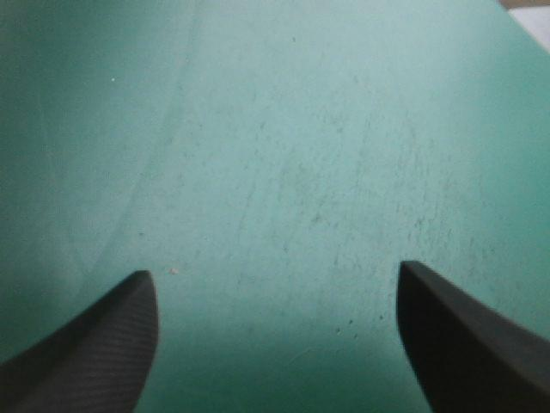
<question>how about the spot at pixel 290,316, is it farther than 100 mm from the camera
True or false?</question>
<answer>true</answer>
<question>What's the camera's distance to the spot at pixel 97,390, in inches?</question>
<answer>3.3 in</answer>
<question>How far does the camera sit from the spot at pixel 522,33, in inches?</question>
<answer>21.2 in</answer>
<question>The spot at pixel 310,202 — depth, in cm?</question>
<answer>30.8 cm</answer>
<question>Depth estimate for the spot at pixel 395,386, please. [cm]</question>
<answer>31.6 cm</answer>
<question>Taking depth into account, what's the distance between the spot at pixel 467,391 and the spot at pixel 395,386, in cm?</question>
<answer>26.4 cm</answer>
